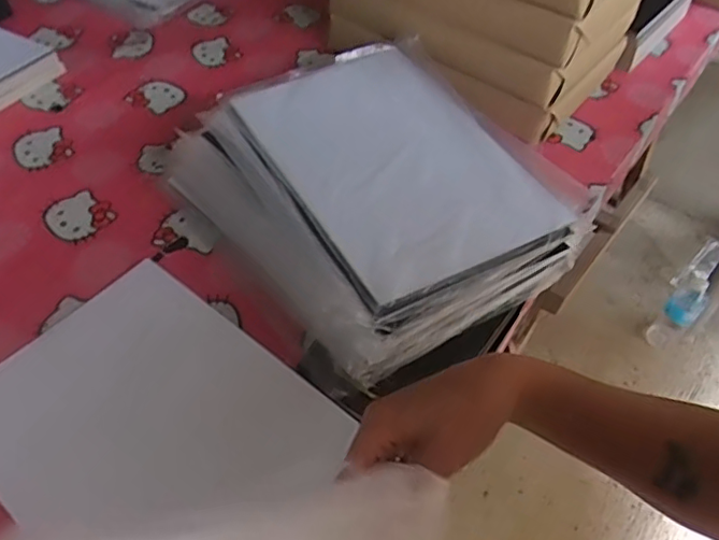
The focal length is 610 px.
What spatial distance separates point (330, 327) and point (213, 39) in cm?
65.6

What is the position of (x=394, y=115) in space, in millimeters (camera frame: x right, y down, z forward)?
(46, -198, 789)

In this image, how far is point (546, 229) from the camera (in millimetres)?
679

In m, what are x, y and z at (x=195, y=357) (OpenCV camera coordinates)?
(-0.165, 0.088, 0.617)

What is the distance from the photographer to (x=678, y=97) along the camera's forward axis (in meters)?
1.02

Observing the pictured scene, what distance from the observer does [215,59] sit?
3.290ft

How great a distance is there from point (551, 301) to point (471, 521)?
1.815 ft

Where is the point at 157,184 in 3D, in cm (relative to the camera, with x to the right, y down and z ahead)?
(-26.3, -11.1, 80.0)

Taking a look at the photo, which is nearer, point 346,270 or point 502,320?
point 346,270

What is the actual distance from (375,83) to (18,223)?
1.580ft

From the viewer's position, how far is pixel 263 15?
3.600 ft

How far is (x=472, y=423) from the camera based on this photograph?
365 millimetres

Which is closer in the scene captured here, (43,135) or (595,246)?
(43,135)

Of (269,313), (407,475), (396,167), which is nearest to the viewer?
(407,475)

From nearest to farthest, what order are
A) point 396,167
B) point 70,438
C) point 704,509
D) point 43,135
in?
point 704,509
point 70,438
point 396,167
point 43,135

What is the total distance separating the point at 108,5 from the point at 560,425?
1071mm

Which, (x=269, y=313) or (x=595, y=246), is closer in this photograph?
(x=269, y=313)

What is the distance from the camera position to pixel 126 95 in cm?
93.0

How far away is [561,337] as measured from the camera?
177.6cm

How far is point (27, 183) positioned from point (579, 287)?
59.31 inches

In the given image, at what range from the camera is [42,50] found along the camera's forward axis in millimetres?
986

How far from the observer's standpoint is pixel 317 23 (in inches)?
42.53

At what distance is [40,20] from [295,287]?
2.664ft
